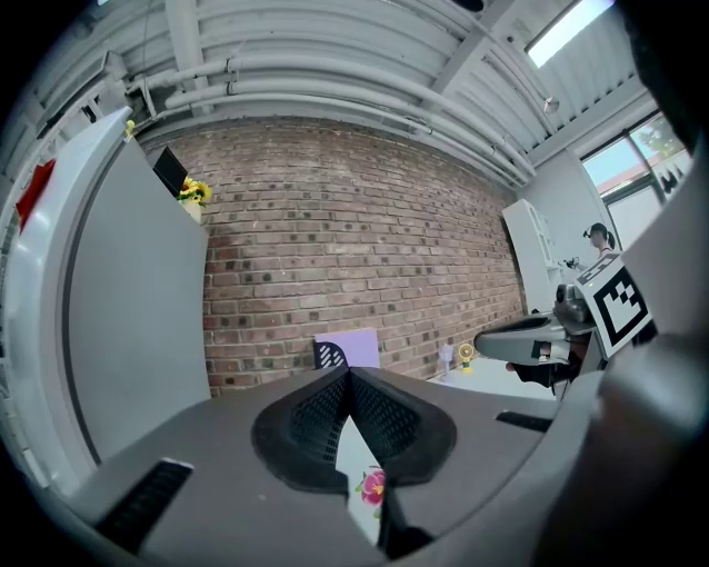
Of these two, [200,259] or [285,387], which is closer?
[285,387]

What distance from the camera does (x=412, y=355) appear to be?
2.590 ft

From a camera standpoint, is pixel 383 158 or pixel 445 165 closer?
pixel 383 158

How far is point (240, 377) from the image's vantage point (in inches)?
21.62

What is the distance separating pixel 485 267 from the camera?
3.665 ft

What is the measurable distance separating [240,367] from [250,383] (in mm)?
75

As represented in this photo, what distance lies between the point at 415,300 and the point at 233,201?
105.1cm

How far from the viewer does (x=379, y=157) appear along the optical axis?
1012 mm

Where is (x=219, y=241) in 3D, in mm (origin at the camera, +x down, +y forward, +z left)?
(-187, 621, 606)

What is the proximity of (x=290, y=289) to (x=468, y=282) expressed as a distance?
1095 mm

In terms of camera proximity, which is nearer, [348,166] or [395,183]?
[348,166]

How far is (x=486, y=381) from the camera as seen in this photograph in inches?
23.75

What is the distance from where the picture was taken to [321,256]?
2.459 feet

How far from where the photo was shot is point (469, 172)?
4.673 feet

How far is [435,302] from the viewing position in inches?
35.11

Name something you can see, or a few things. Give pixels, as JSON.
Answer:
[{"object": "flowers", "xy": [371, 485]}]

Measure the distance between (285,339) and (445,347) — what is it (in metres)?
0.749

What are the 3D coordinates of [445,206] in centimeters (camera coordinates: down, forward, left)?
(-57.9, 110.4, -67.9)
